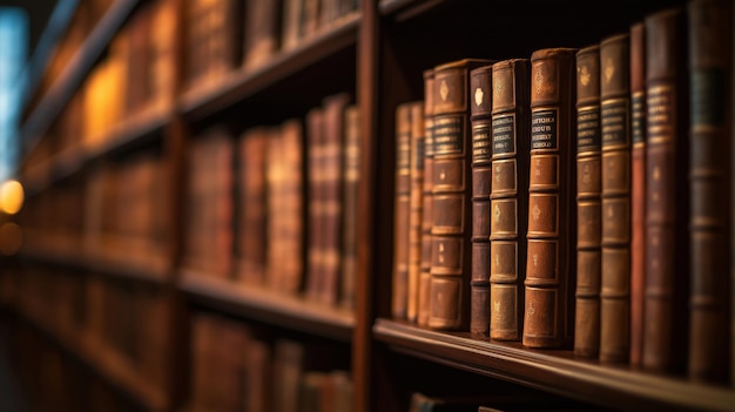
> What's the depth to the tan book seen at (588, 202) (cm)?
99.1 centimeters or so.
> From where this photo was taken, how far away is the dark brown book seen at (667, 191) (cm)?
About 93.3 centimeters from the camera.
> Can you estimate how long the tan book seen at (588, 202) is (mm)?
close to 227 millimeters
